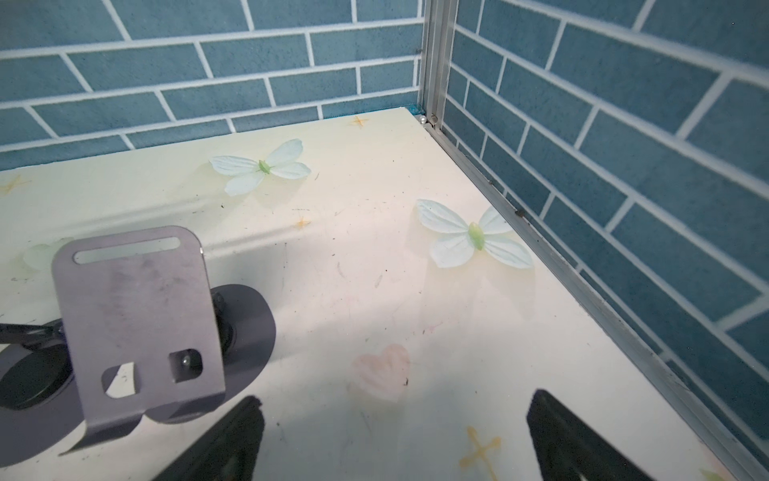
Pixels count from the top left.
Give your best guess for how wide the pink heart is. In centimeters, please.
3.6 cm
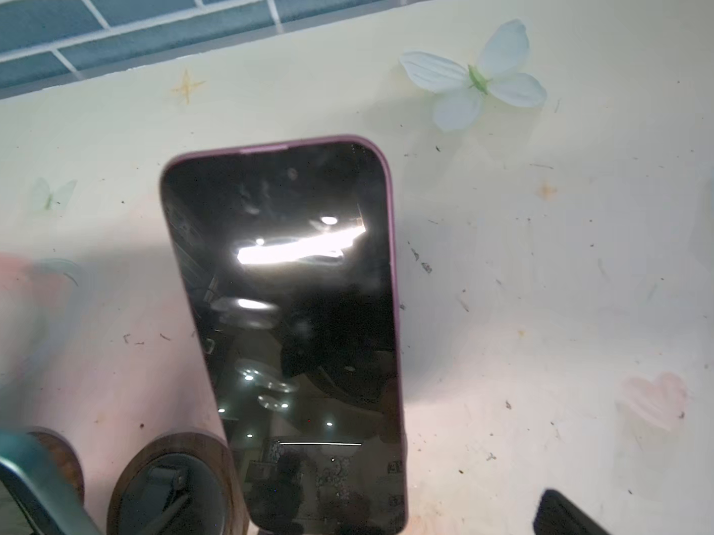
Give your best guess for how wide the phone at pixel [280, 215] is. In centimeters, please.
6.8 cm
